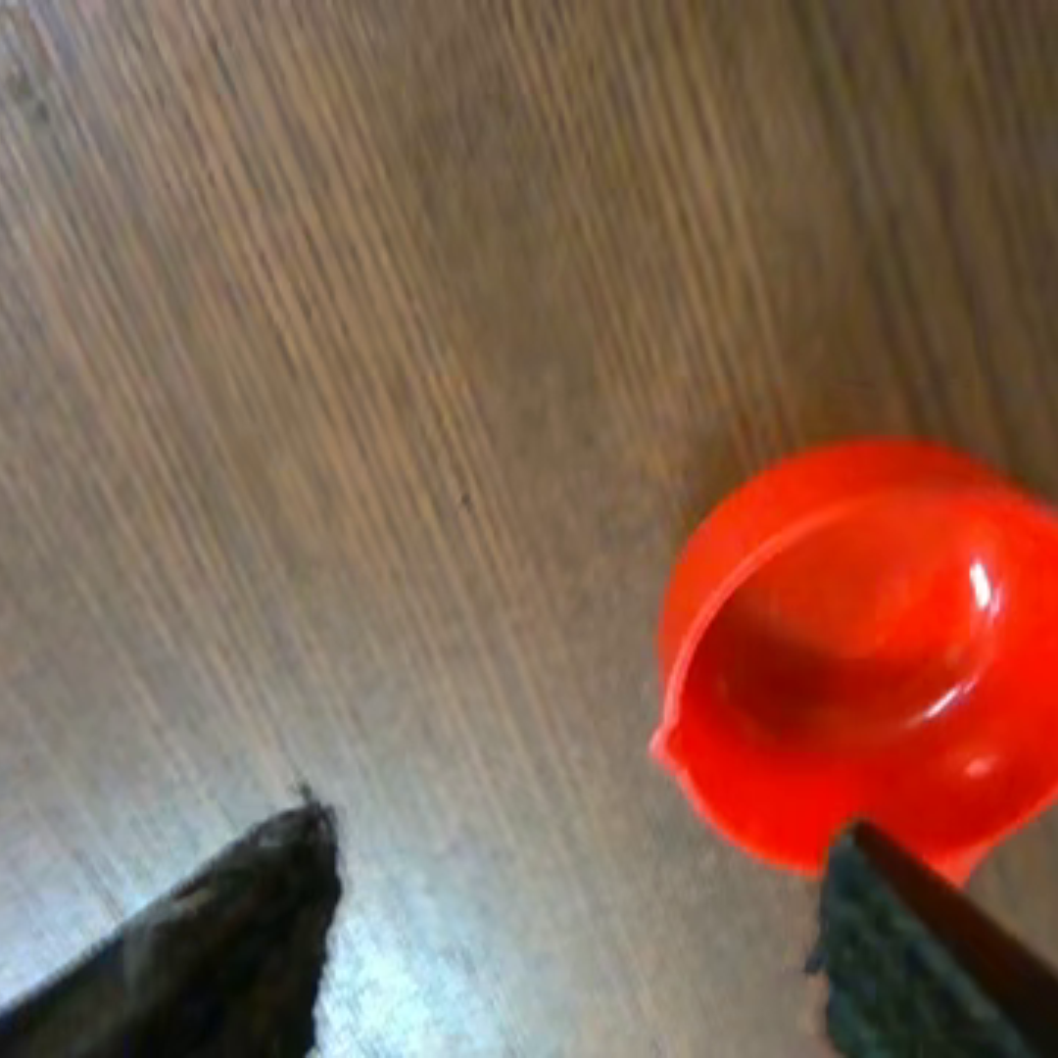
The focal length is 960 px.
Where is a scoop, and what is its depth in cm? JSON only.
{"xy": [903, 650], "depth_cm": 14.9}
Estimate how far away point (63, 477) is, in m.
0.138
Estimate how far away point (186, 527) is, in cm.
14.1
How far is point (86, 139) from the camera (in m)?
0.127
